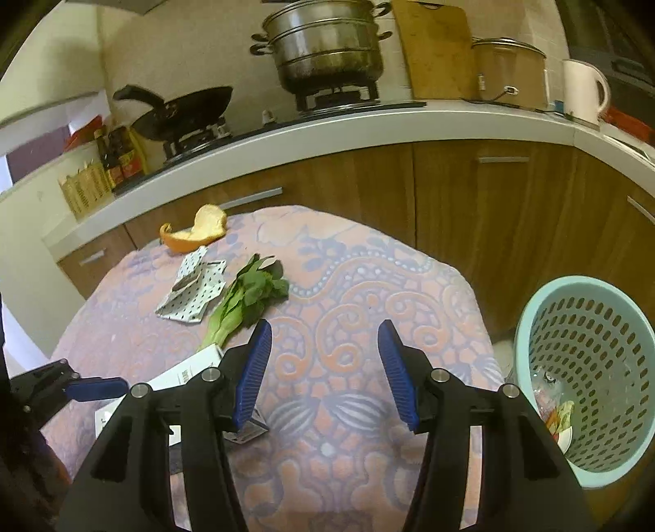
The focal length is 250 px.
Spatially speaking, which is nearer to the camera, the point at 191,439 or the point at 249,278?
the point at 191,439

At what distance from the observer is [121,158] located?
662mm

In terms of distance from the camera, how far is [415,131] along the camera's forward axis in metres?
0.344

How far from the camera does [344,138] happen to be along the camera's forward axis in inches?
13.87

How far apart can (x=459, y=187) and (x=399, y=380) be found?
44.4 centimetres

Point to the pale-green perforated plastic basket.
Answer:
(589,368)

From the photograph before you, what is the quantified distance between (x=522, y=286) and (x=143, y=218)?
997 mm

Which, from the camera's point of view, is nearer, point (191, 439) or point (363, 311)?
point (191, 439)

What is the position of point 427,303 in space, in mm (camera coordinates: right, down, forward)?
(77, 28, 182)

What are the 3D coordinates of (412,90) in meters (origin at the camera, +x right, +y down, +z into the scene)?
(0.318, -0.649, 0.724)

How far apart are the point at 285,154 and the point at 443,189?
0.289 metres

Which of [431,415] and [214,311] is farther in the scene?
[214,311]

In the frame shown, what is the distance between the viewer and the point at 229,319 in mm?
191

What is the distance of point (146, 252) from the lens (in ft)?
1.138

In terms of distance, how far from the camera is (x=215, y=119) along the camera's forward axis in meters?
0.569

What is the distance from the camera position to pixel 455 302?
0.178 m

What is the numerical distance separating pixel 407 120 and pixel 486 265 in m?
0.410

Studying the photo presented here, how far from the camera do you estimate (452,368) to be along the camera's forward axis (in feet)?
0.453
